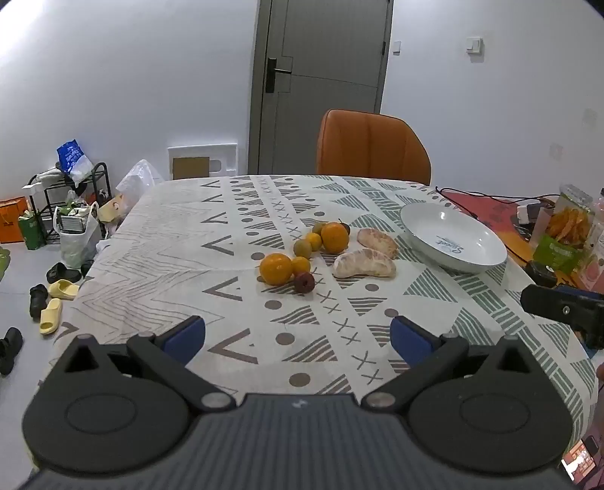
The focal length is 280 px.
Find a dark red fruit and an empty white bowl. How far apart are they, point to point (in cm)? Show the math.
Dark red fruit: pixel (304, 282), depth ≈ 31.6 cm
Empty white bowl: pixel (453, 236), depth ≈ 46.9 cm
Offset in the image plane ≈ 28.9 cm
Depth offset = 46.9 − 31.6 = 15.3 cm
Straight-line distance = √(offset in the image plane² + depth offset²) = √(28.9² + 15.3²) = 32.7 cm
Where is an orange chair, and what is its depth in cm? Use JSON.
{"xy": [372, 148], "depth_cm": 95.0}
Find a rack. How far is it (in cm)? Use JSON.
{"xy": [71, 196], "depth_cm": 136.3}
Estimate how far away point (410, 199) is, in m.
0.613
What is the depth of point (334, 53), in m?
1.485
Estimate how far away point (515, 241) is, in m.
0.523
